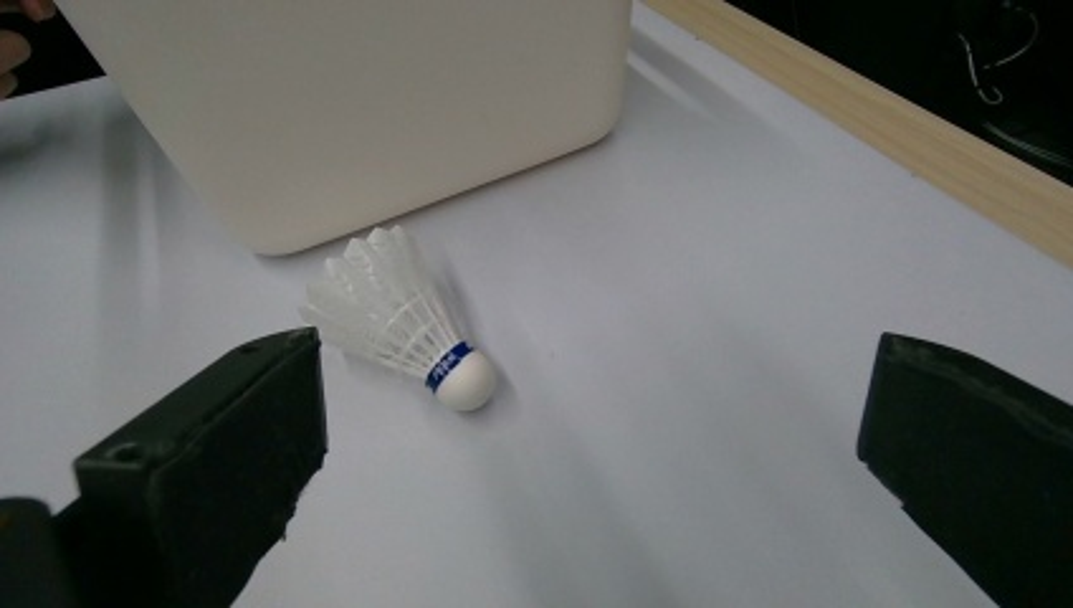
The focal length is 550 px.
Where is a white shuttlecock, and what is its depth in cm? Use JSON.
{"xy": [403, 320], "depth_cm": 22.5}
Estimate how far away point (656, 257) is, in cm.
28.6
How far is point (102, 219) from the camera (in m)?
0.337
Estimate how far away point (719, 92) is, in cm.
37.5
